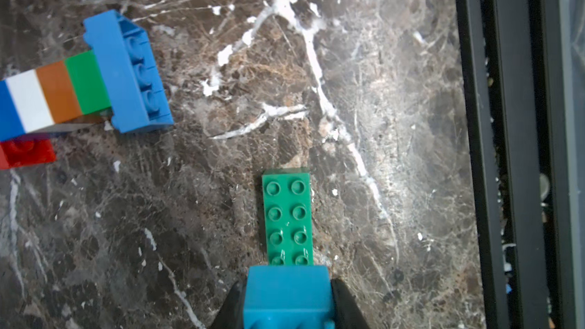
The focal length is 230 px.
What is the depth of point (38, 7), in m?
0.165
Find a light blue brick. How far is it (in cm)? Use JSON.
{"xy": [118, 40], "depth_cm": 13.5}
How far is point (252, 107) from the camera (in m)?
0.169
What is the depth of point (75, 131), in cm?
17.5
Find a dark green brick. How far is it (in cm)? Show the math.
Pixel: (286, 184)
Edge pixels: (264, 218), (311, 216)
Size in pixels = √((311 - 264)² + (218 - 216)²) = 47 px
Real size ≈ 3.1 cm
Depth = focal length × real size / size in pixels = 230 × 3.1 / 47 = 15.2 cm
